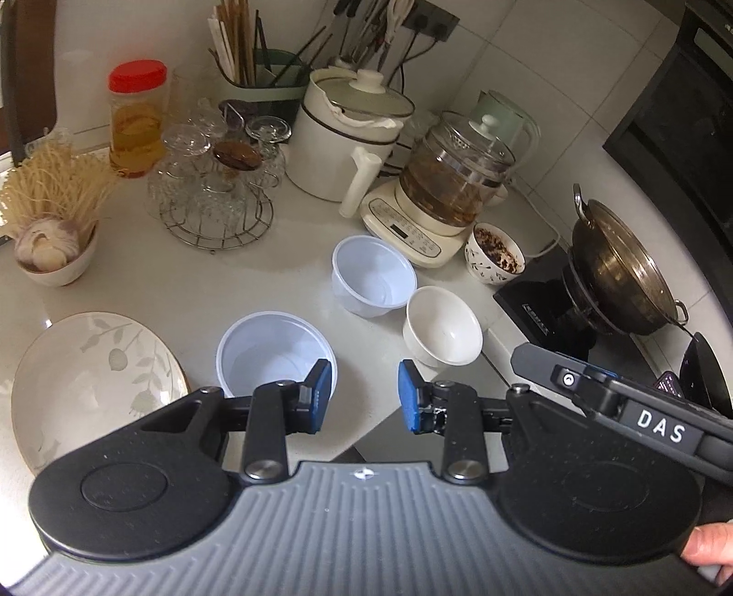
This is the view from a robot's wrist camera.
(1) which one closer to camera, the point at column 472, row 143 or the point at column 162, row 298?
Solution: The point at column 162, row 298.
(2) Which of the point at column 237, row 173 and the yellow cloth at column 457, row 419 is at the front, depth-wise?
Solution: Not in view.
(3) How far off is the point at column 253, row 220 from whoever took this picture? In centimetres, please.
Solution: 47.3 cm.
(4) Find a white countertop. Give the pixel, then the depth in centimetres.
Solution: column 183, row 284, 37.2 cm
